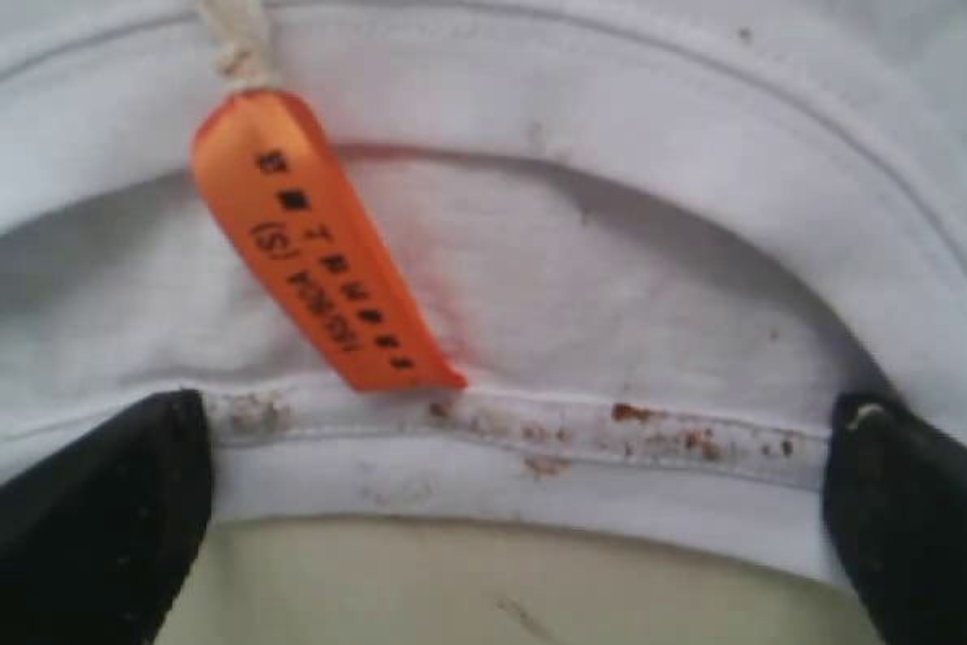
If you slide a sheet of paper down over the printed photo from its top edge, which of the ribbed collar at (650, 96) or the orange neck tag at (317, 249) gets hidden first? the ribbed collar
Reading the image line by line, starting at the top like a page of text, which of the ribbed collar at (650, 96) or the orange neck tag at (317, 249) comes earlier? the ribbed collar
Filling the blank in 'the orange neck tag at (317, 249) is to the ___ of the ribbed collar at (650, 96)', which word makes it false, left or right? right
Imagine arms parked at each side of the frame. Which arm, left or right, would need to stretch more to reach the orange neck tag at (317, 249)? right
